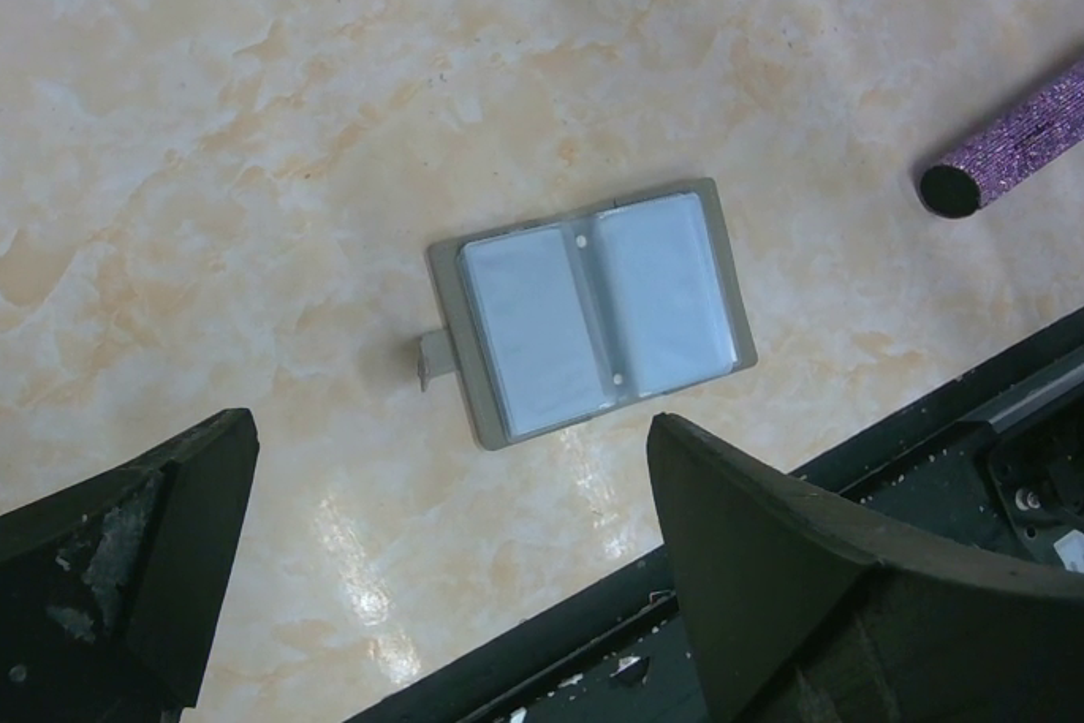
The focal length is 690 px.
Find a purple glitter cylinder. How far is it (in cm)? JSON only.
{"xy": [1057, 117], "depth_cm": 38.9}
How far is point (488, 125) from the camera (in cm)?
34.5
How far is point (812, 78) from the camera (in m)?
0.395
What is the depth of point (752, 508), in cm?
9.7
